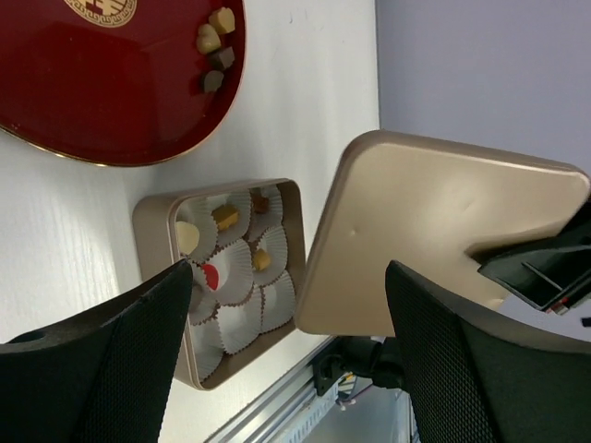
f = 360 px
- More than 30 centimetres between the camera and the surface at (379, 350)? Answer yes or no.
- yes
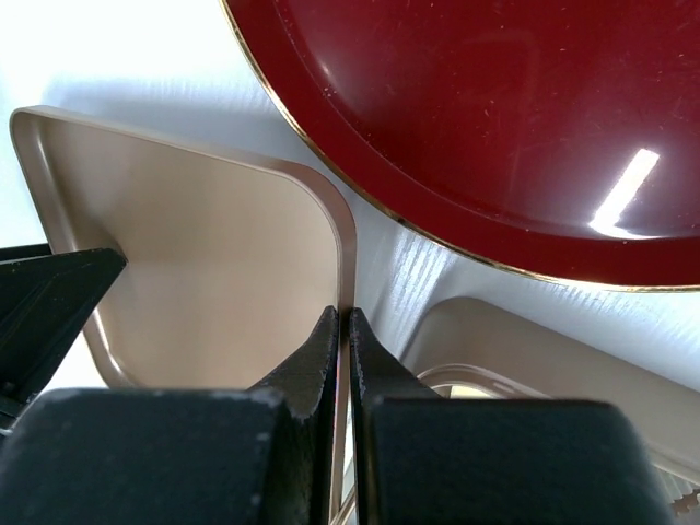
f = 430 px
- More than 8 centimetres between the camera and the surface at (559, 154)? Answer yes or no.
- yes
